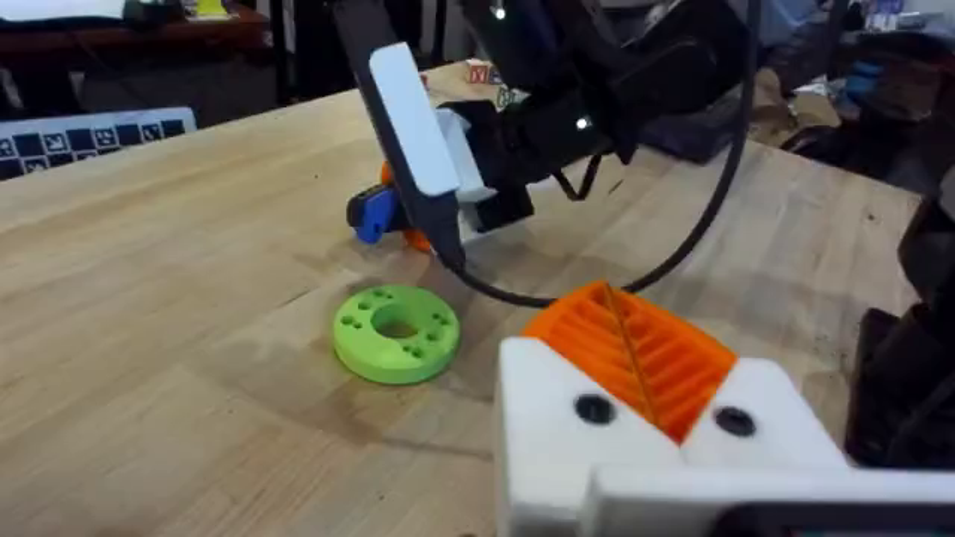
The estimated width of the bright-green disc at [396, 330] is 8.6 cm.
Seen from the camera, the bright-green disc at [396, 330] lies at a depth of 40.2 cm.
